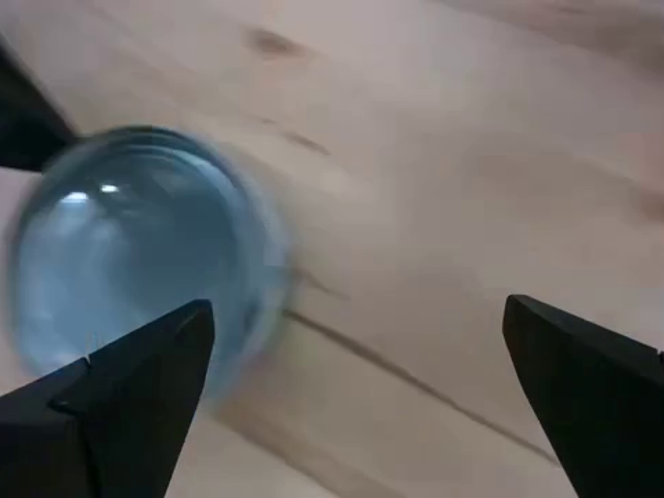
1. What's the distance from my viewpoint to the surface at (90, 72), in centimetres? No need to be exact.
Looks like 18 centimetres.
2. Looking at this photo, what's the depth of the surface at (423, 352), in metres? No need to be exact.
0.14 metres, roughly.
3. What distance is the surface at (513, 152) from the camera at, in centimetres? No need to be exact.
The depth is 15 centimetres.
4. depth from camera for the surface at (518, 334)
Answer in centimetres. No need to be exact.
The depth is 10 centimetres.
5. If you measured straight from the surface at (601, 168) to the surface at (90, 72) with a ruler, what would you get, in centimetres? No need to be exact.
Somewhere around 19 centimetres.
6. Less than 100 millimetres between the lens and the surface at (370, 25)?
no
